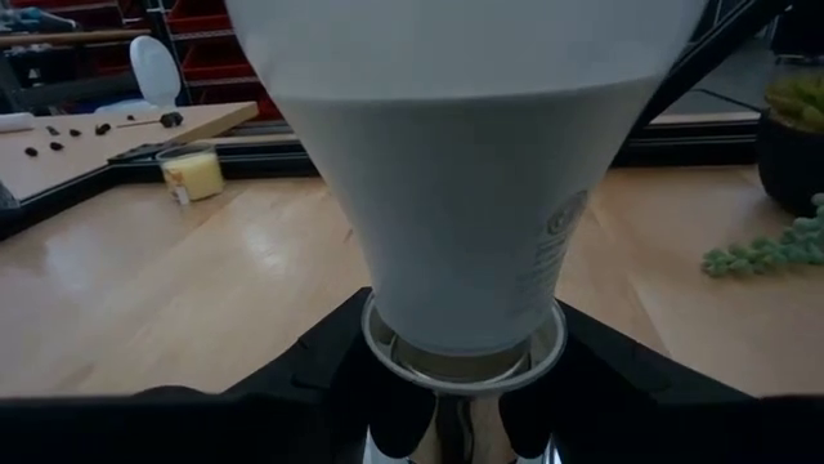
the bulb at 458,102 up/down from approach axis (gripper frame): Up by 5.4 centimetres
